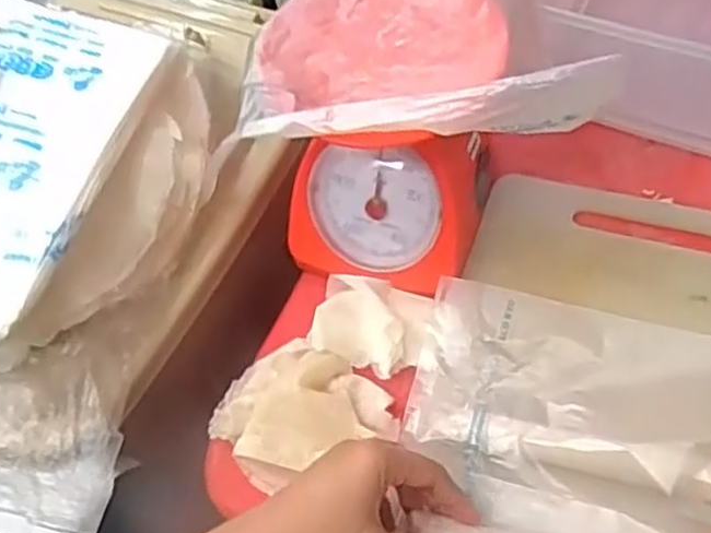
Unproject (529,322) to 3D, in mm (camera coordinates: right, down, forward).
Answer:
(122, 39, 533)

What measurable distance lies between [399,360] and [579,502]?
0.165 meters

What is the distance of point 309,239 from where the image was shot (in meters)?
0.636

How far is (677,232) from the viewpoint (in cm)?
61.1

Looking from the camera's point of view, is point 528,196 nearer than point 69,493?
No

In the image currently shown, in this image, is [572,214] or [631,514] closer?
[631,514]

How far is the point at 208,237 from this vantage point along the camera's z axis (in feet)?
2.175

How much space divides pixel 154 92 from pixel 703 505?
493mm

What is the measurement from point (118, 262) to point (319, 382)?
169 millimetres

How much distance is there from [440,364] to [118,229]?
0.827 feet

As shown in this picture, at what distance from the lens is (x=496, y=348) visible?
531 millimetres

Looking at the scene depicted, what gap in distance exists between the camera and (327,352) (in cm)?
57.5

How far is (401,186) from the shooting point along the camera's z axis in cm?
59.5

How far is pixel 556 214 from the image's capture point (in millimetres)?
637

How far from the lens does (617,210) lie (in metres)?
0.633

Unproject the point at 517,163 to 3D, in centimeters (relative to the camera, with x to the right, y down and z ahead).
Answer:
(13.9, -8.7, 66.5)

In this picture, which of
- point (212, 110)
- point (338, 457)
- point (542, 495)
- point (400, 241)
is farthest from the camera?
point (212, 110)

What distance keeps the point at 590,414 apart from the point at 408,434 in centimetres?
12.4

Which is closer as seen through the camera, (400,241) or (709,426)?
(709,426)

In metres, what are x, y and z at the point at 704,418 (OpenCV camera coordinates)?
(0.225, 0.097, 0.474)

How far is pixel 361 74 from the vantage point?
54.7 centimetres

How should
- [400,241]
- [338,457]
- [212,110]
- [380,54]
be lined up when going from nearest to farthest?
[338,457]
[380,54]
[400,241]
[212,110]

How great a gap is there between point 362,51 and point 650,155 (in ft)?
0.893
